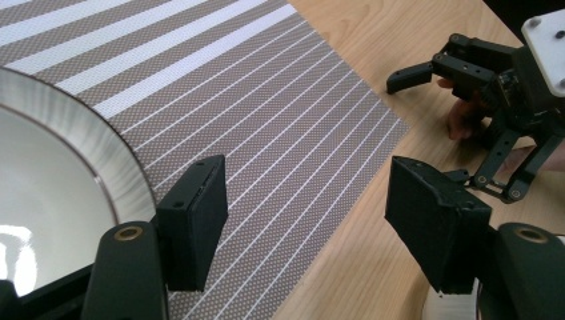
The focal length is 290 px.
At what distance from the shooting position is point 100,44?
18.6 cm

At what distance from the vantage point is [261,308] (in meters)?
0.17

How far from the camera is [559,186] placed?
337mm

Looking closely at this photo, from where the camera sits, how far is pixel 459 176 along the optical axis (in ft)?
0.72

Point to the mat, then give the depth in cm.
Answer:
(267, 114), 21.6 cm

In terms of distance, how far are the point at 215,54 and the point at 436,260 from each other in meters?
0.20

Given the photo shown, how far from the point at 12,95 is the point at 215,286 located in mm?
138

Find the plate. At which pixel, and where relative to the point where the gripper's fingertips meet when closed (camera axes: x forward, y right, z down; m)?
(60, 166), offset (0.033, -0.123, -0.005)

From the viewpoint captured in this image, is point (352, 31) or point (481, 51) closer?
point (481, 51)

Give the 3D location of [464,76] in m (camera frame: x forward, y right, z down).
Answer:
(0.239, 0.152, -0.070)

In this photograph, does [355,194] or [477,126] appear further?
[477,126]

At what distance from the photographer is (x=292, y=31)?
25.8 cm

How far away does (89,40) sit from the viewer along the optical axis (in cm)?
18.4

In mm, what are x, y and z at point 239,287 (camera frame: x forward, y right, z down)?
(167, -25, 74)

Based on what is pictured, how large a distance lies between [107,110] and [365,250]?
194 millimetres

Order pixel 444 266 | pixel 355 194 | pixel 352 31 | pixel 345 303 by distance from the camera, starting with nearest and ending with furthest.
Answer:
pixel 444 266 → pixel 345 303 → pixel 355 194 → pixel 352 31

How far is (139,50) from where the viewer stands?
195 mm

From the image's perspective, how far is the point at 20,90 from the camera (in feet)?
0.45

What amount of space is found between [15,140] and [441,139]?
32.3 centimetres
